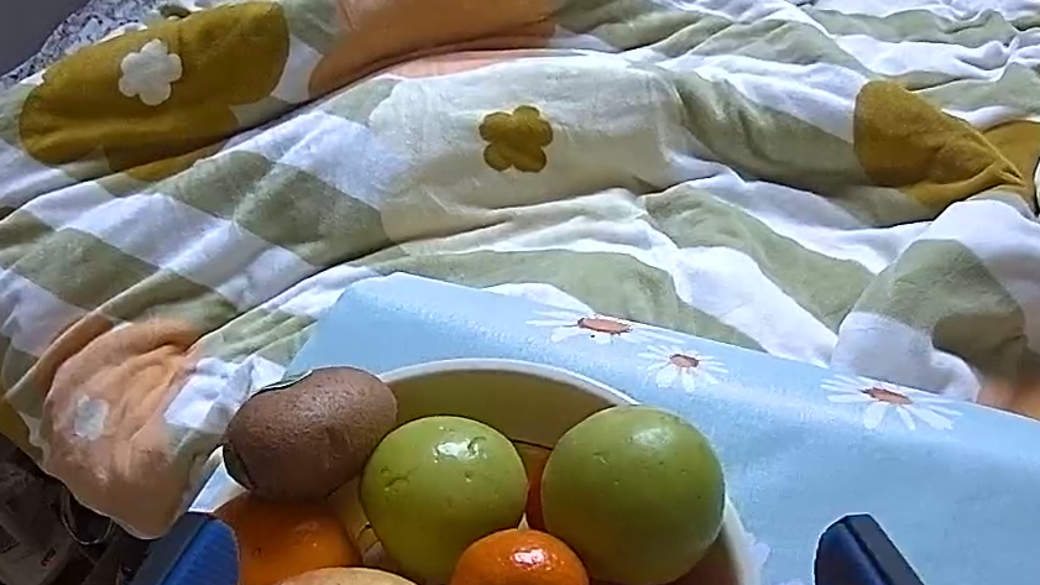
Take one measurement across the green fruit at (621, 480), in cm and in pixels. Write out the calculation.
Actual size ~ 5.3 cm
Endpoints: (568, 431), (703, 555)
Apparent size = sqrt((703 - 568)**2 + (555 - 431)**2) = 183 px
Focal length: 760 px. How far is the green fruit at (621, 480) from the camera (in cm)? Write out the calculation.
Depth = focal length * actual size / apparent size = 760 * 5.3 / 183 = 22.0 cm
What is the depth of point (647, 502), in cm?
20.0
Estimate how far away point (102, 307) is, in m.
0.672
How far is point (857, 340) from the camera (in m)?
0.428
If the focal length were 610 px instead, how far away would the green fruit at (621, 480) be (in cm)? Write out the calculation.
Depth = focal length * actual size / apparent size = 610 * 5.3 / 183 = 17.7 cm
